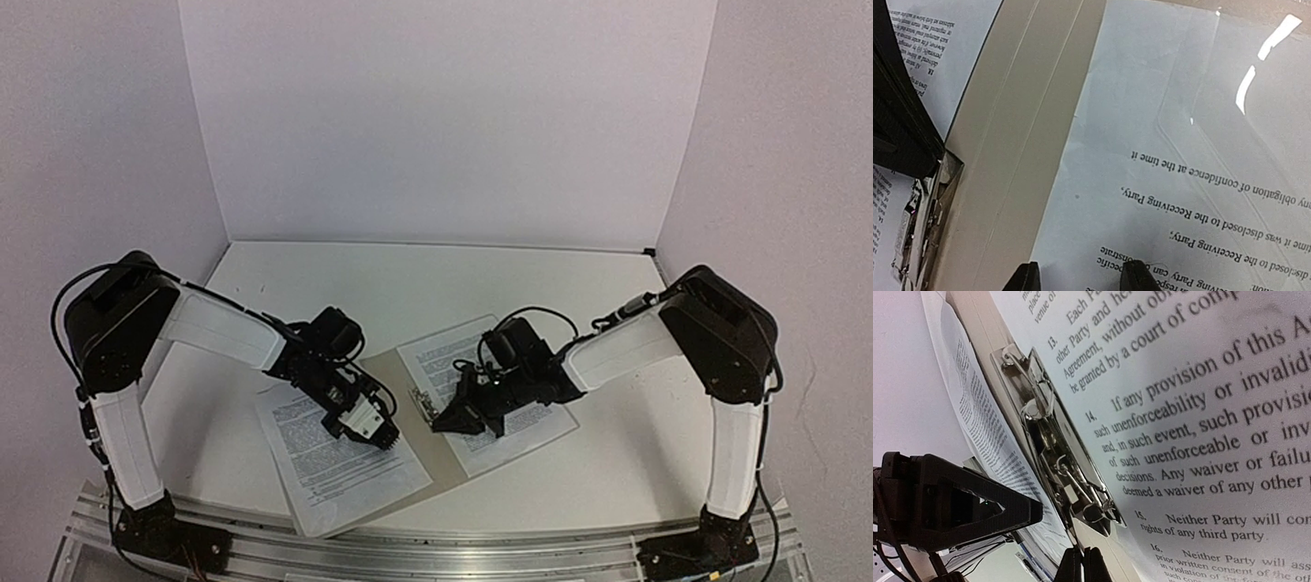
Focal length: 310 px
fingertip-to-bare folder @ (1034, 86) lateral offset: Left by 1.7 centimeters.
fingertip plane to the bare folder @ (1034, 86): 5.0 centimeters.
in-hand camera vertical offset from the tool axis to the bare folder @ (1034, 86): Up by 4.8 centimeters.
